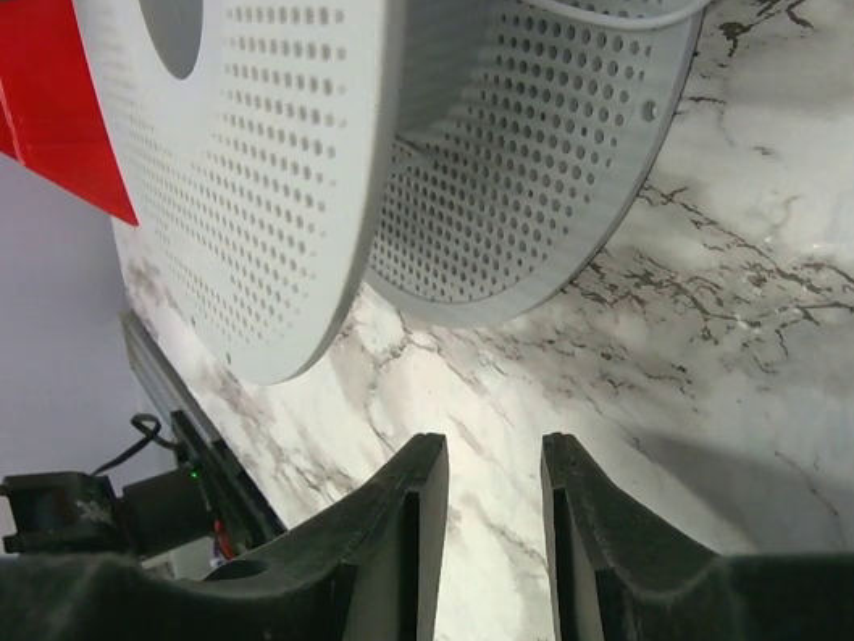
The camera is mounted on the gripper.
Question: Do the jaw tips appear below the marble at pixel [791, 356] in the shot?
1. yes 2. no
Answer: 1

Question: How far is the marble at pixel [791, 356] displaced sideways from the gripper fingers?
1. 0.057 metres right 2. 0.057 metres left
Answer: 1

